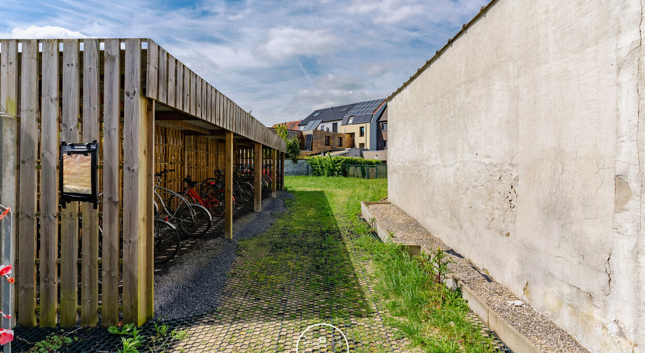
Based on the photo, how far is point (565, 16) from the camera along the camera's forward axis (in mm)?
2434

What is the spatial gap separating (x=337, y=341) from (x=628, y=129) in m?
2.36

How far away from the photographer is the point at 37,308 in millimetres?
2697

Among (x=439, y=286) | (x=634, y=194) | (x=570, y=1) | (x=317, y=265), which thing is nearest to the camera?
(x=634, y=194)

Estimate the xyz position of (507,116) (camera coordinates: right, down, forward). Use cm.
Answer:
(178, -58, 321)

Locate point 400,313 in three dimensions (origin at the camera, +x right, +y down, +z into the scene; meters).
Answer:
(0.71, 1.23, 3.01)

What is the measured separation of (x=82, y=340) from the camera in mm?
2502

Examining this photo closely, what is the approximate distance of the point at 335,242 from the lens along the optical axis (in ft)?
18.5

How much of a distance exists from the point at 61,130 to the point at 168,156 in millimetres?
3998

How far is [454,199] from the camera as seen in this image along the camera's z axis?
4.65 metres

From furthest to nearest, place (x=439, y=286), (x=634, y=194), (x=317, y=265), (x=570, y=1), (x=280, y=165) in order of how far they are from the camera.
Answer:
(x=280, y=165)
(x=317, y=265)
(x=439, y=286)
(x=570, y=1)
(x=634, y=194)

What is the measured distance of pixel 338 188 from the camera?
615 inches

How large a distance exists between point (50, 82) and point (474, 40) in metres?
4.28

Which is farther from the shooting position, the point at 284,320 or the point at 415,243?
the point at 415,243

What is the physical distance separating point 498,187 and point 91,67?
385cm

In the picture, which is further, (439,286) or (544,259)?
(439,286)

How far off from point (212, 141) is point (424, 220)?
6383 millimetres

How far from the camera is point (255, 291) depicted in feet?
11.6

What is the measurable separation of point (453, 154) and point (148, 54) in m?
3.87

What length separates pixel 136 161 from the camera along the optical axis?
266cm

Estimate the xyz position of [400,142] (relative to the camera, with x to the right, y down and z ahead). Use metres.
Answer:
(1.91, -0.83, 8.13)

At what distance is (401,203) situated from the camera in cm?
807

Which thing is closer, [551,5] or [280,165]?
[551,5]
